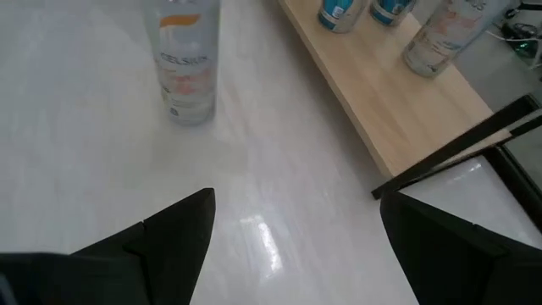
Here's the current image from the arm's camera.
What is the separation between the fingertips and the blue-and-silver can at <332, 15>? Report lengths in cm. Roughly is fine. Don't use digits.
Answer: Thirty-one centimetres.
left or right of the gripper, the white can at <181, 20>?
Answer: Left.
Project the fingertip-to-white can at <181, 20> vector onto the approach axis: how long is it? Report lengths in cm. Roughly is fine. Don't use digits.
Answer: Twelve centimetres.
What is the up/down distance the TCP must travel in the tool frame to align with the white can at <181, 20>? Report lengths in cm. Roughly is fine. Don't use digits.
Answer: Up by eight centimetres.
